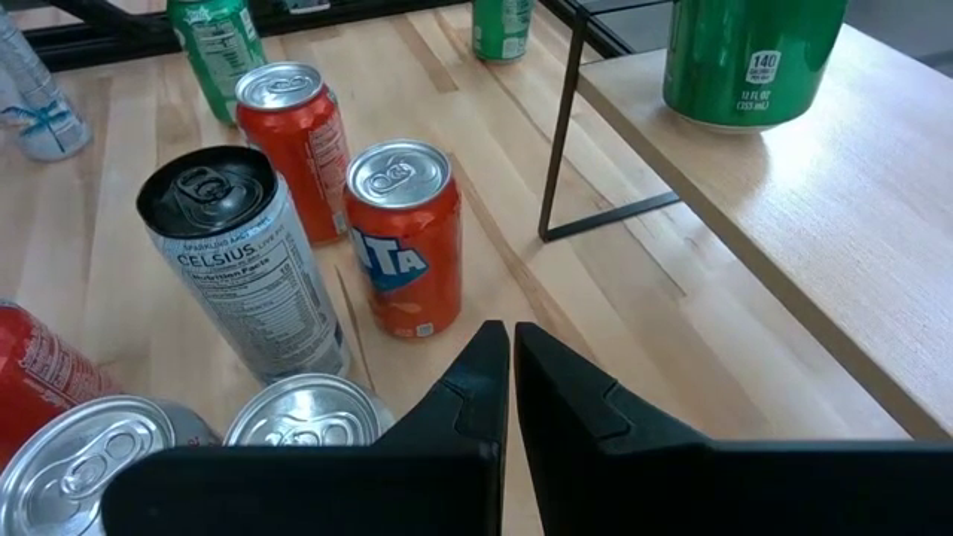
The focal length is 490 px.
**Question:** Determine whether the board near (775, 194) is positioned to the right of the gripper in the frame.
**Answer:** Yes

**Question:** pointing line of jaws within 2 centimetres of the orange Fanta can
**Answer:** No

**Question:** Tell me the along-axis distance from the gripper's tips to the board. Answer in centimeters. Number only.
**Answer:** 11.4

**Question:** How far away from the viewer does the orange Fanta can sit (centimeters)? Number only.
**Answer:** 24.7

